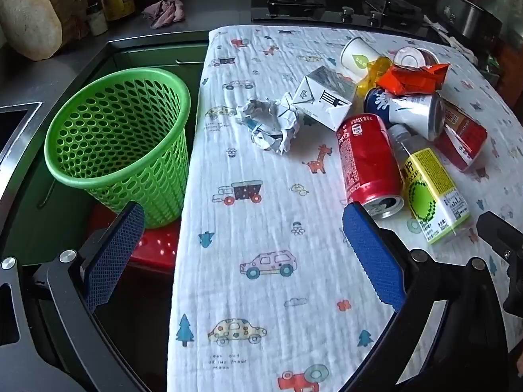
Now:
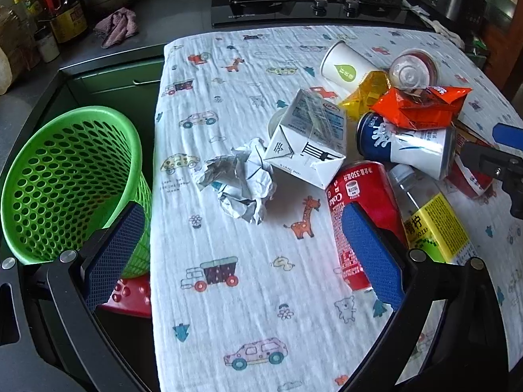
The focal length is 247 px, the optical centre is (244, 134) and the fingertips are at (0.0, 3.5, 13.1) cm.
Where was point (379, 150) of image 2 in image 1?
[380, 112]
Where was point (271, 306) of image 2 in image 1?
[286, 222]
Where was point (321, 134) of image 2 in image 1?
[335, 87]
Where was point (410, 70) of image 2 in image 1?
[410, 58]
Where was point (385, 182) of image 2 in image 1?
[382, 127]
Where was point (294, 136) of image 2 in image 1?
[315, 85]
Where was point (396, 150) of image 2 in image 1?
[393, 111]
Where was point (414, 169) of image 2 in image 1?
[407, 128]
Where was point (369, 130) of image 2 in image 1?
[374, 97]
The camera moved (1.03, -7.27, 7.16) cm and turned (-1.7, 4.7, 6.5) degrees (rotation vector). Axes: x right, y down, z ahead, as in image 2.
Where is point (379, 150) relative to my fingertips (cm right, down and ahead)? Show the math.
Same point in image 1: (380, 112)
Lens distortion: too large to triangulate
Estimated depth ≈ 22.9 cm
Right of the camera ≈ 14.0 cm
Down from the camera ≈ 1.7 cm
Offset = (right, down, depth) - fingertips = (14.0, 1.7, 22.9) - (0.0, 3.5, 13.1) = (14.0, -1.8, 9.8) cm
Would closing now pinch that exact spot? no
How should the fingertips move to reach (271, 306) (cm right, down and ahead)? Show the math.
Same point in image 1: (286, 222)
Lens distortion: too large to triangulate
Estimated depth ≈ 18.0 cm
Right of the camera ≈ 2.4 cm
Down from the camera ≈ 15.3 cm
Offset = (right, down, depth) - fingertips = (2.4, 15.3, 18.0) - (0.0, 3.5, 13.1) = (2.4, 11.8, 4.9) cm
Would closing now pinch that exact spot? no
